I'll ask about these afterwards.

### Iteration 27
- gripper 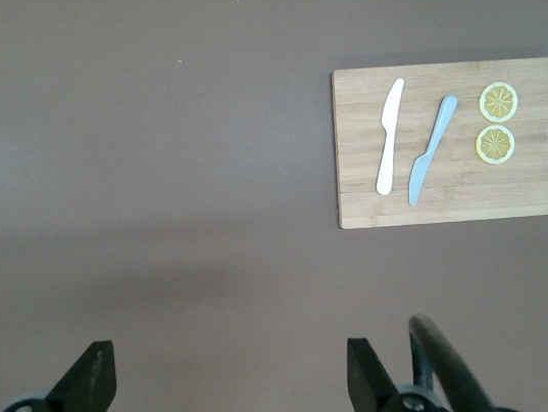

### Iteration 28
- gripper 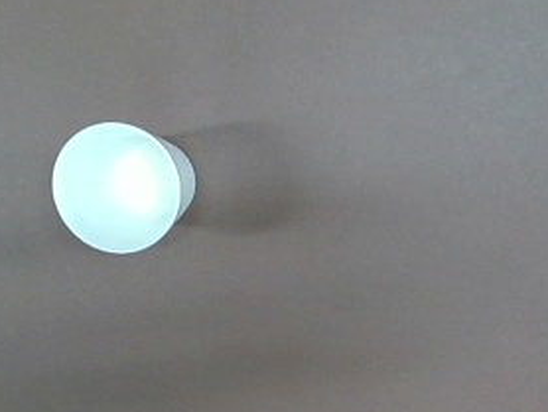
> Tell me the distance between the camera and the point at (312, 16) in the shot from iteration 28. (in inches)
It's roughly 20.5 in from the lens.
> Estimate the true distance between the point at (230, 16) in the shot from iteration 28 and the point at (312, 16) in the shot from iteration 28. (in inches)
It's about 2.1 in.
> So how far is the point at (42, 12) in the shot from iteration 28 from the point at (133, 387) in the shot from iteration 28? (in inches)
About 10.4 in apart.
